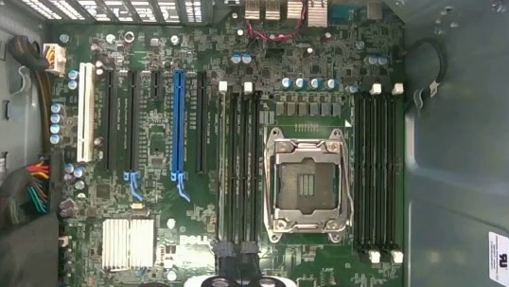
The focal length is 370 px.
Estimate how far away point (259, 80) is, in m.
0.340
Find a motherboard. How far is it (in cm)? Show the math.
Location: (203, 138)
Edges: (67, 161), (403, 156)
Apparent size = sqrt((403 - 67)**2 + (161 - 156)**2) = 336 px
Actual size ~ 30.5 cm
Depth = focal length * actual size / apparent size = 370 * 30.5 / 336 = 33.6 cm
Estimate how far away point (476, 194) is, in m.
0.253
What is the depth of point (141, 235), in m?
0.327
